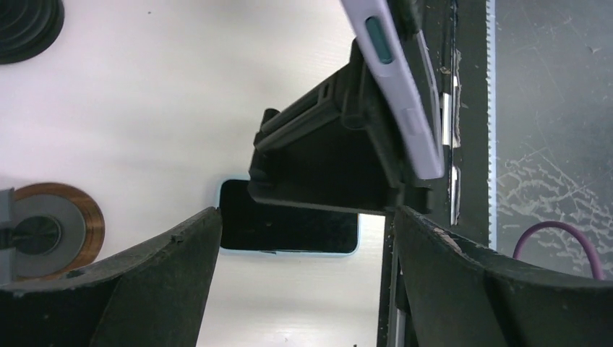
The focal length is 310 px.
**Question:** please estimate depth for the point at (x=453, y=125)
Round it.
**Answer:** 39 centimeters

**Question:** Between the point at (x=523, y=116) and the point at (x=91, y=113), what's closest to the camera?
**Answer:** The point at (x=91, y=113)

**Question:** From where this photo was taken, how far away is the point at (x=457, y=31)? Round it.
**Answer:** 42 centimeters

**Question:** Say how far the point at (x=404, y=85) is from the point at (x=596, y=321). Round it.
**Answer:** 9 centimeters

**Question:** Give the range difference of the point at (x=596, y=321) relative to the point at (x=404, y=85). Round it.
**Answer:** -7 centimeters

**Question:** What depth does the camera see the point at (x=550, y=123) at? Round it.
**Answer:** 43 centimeters

